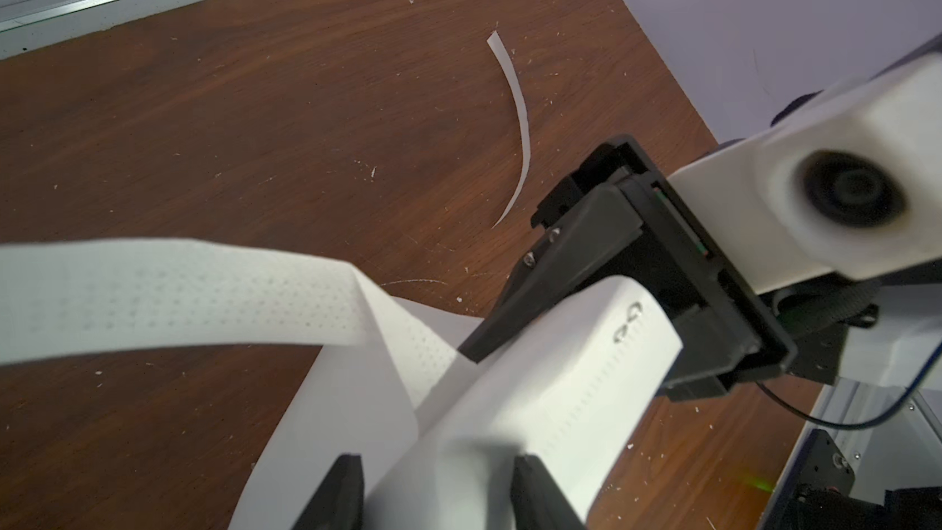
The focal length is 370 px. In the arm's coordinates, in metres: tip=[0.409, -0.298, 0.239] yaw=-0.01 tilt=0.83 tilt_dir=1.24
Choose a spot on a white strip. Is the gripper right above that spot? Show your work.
White strip: at (495, 42)
Spot straight below the gripper: (345, 404)
Error right in the image: about 0.142 m
Error up in the image: about 0.360 m
Image right, in the arm's axes = (cos(yaw), sin(yaw)) = (cos(-0.01), sin(-0.01)) = (1.000, -0.010)
Image up, in the arm's axes = (-sin(yaw), cos(yaw)) = (0.010, 1.000)
Move = error right * image right + error up * image up = 0.142 * (1.000, -0.010) + 0.360 * (0.010, 1.000) = (0.146, 0.359) m
Goal = tip + move = (0.409, -0.298) + (0.146, 0.359) = (0.555, 0.061) m
Length of the move = sqrt(0.146^2 + 0.359^2) = 0.388 m
Lined up (within 0.02 m)? 0.388 >= 0.02, so no
